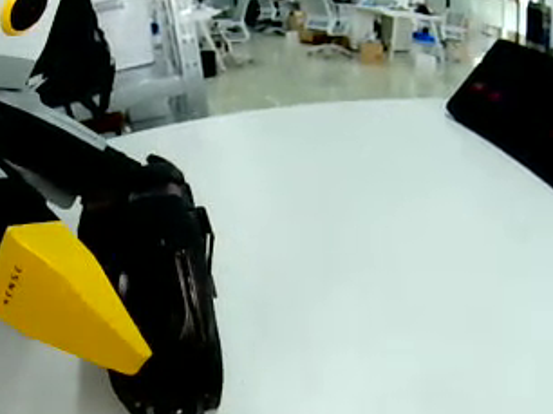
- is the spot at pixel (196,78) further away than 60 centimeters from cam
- yes
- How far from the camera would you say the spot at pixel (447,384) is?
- 15.8 centimeters
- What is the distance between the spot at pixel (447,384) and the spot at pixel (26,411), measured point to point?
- 20.5 centimeters
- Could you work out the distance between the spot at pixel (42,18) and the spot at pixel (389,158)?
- 31.0 centimeters
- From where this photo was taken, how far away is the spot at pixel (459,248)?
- 24.3 centimeters
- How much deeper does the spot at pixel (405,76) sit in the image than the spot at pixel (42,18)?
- 336.4 centimeters
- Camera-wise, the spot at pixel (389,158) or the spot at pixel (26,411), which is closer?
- the spot at pixel (26,411)
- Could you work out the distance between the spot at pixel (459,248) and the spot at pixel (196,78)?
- 80.8 centimeters
